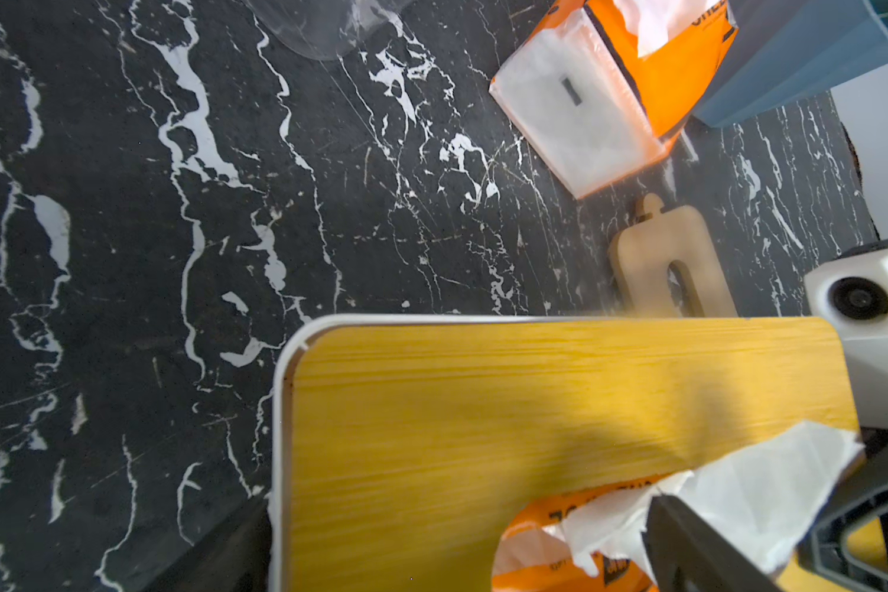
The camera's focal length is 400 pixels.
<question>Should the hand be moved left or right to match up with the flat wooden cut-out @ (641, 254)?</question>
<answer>For the flat wooden cut-out @ (641, 254), it's right.</answer>
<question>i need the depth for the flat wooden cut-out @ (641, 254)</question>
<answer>Roughly 28 centimetres.</answer>
